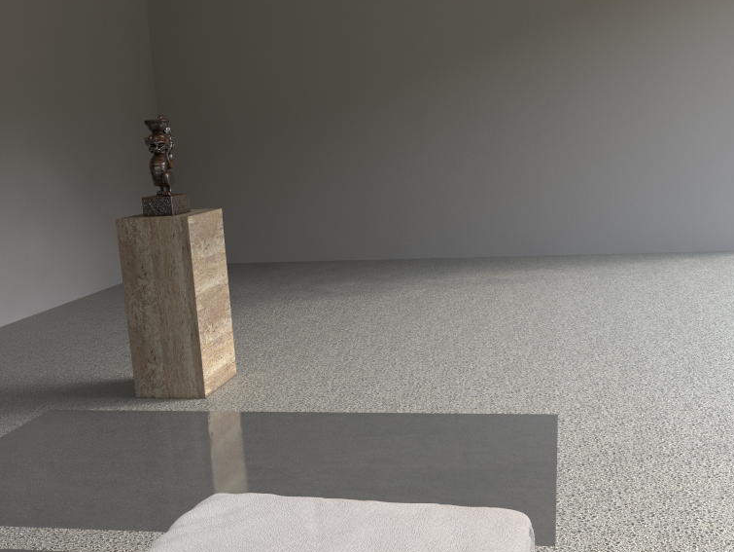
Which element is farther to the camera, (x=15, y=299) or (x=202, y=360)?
(x=15, y=299)

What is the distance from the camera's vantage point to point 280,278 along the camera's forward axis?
6.06 metres

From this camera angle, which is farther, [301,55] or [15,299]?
[301,55]

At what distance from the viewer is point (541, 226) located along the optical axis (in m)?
6.39

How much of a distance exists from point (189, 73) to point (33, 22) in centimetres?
157

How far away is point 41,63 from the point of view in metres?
5.42

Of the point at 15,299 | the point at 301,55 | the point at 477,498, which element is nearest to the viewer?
the point at 477,498

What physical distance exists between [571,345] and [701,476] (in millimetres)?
1492

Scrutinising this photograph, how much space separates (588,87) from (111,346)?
379 centimetres

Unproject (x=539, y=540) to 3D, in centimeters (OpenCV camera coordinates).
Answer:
(41, 62, 201)

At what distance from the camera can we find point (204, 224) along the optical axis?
3.35 metres

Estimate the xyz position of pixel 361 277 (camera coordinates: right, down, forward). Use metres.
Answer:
(-0.04, 0.01, 5.90)

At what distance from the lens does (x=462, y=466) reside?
2483 mm

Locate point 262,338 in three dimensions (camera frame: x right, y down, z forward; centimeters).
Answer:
(-52, 31, 427)

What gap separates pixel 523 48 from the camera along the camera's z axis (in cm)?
621

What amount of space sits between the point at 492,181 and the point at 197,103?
237 centimetres

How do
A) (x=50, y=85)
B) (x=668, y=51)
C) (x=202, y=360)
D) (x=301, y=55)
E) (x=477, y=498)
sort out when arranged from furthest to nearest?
(x=301, y=55)
(x=668, y=51)
(x=50, y=85)
(x=202, y=360)
(x=477, y=498)

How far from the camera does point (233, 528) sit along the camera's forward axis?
0.75 m

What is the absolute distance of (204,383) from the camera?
3314mm

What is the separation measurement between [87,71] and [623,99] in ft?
12.2

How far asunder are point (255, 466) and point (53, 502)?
56 cm

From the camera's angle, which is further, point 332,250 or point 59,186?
point 332,250

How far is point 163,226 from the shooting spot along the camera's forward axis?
3.24 meters
